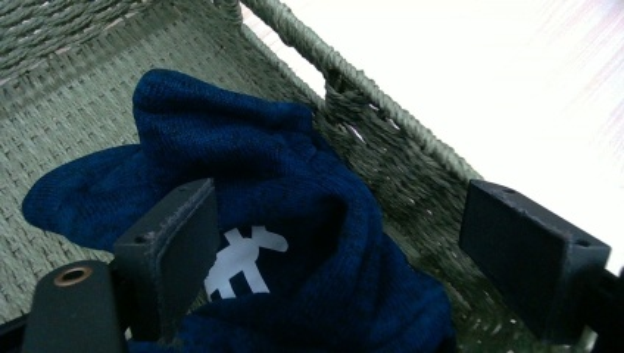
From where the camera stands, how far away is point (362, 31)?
0.298 m

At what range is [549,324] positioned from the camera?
67 millimetres

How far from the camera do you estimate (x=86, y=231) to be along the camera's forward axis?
0.134m

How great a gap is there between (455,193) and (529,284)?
2.51 inches

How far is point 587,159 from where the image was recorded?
0.820 feet

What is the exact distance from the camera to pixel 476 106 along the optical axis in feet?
0.880

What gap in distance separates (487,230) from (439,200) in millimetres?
67

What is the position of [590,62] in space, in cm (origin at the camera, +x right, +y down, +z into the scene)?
(24.8, -10.2, 28.2)

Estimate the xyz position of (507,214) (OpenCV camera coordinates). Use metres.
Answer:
(0.048, 0.009, 0.078)

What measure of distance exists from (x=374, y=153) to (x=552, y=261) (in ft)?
0.375

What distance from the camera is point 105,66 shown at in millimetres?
281

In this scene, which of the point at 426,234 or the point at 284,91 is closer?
the point at 426,234

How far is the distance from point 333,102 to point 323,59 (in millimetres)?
26

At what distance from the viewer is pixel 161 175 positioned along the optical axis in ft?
0.446

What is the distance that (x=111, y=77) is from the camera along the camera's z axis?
0.910ft

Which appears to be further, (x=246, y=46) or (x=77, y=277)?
(x=246, y=46)

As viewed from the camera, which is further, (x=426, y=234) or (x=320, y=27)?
(x=320, y=27)
